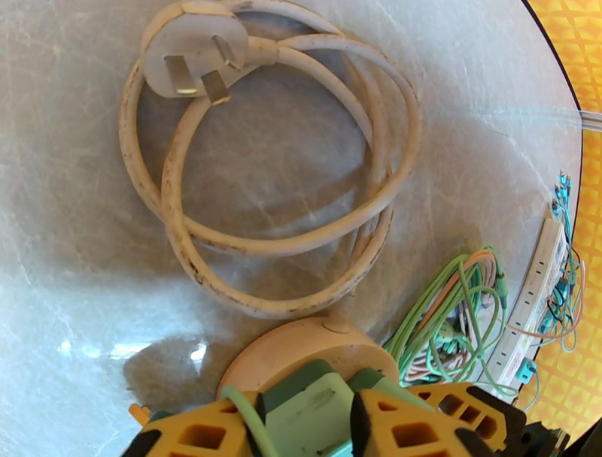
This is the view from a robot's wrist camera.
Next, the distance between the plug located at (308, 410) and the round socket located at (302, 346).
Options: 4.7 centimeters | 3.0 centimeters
3.0 centimeters
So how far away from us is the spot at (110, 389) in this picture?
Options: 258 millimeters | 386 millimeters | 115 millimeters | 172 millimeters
115 millimeters
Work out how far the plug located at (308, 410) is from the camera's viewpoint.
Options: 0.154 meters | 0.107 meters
0.107 meters
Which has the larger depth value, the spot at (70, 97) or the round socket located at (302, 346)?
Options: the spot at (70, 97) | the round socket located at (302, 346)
the round socket located at (302, 346)
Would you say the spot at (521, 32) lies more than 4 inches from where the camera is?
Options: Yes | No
Yes
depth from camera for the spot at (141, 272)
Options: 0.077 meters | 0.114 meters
0.114 meters
